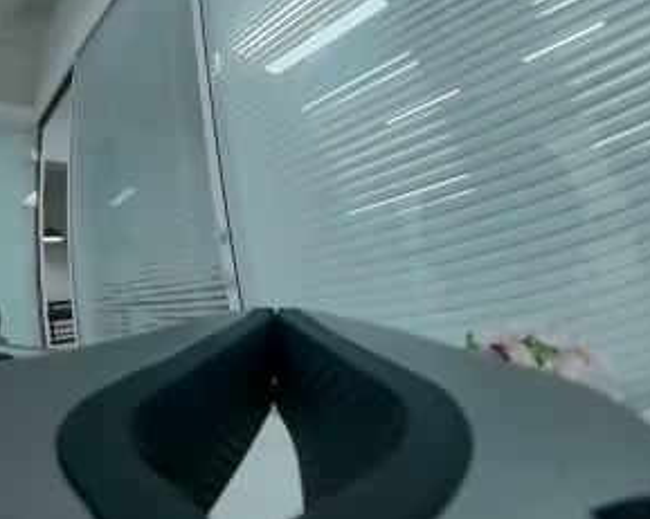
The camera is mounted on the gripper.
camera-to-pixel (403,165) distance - 19.7 inches
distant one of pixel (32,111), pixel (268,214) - pixel (32,111)
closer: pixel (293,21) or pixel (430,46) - pixel (430,46)
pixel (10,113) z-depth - 62.9 inches
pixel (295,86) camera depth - 22.8 inches
